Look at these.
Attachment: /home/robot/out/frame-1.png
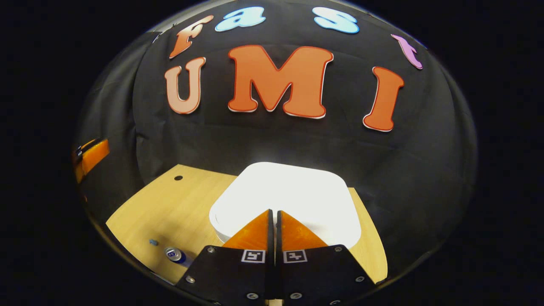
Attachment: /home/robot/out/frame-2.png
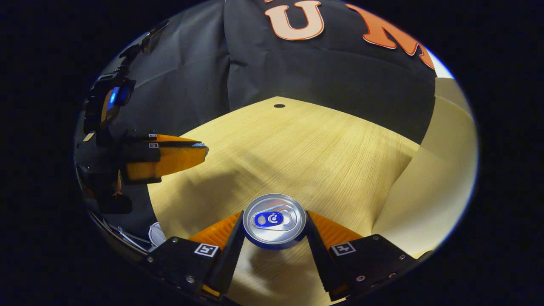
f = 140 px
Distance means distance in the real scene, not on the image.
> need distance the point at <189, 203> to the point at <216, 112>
approx. 70.8 centimetres
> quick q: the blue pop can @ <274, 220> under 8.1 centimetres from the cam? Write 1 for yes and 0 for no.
0
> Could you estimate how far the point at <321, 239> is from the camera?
approx. 8.4 centimetres
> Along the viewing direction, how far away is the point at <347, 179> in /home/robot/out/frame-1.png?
approx. 49.6 centimetres
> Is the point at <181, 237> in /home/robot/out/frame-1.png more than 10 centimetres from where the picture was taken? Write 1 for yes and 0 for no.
1
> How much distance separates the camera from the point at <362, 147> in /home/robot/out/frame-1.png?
approx. 41.0 centimetres
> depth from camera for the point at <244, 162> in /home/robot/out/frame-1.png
approx. 55.3 centimetres
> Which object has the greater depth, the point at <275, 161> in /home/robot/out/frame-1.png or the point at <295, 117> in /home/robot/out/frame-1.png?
the point at <275, 161> in /home/robot/out/frame-1.png
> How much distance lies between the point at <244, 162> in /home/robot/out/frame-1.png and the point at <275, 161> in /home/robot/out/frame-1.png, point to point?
approx. 13.1 centimetres
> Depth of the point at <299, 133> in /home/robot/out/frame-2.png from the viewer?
approx. 40.2 centimetres
